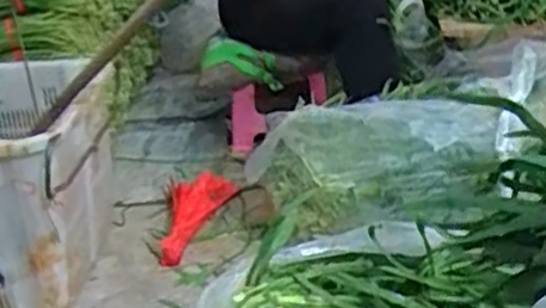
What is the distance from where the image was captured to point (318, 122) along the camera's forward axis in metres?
1.346

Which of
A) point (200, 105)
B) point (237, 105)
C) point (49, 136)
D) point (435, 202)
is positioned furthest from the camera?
point (200, 105)

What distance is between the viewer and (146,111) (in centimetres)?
234.6

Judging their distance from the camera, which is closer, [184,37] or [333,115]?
[333,115]

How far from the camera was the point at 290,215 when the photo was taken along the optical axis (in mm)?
1402

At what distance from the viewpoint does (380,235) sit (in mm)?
750

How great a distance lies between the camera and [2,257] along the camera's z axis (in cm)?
135.9

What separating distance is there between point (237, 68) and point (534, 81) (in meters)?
0.777

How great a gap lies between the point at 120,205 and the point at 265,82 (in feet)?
1.480

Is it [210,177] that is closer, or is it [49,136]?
[49,136]

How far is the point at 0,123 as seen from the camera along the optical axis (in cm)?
192.4

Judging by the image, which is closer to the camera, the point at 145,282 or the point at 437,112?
the point at 437,112

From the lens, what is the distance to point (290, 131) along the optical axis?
141.7cm

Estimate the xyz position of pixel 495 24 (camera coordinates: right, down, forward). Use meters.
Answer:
(0.424, -0.247, 1.500)

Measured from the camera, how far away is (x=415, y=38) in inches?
63.65

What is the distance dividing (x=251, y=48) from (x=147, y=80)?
0.694 metres

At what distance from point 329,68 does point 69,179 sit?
737 mm

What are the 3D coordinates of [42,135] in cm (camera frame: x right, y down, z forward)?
(-36.2, -2.9, 123.3)

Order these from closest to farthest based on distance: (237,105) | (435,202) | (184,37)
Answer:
(435,202)
(237,105)
(184,37)

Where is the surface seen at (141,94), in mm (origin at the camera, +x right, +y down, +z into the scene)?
(-388, -175, 2320)

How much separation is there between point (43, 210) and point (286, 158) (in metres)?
0.440

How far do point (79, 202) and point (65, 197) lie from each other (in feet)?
0.087

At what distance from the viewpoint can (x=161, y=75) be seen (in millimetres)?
2508
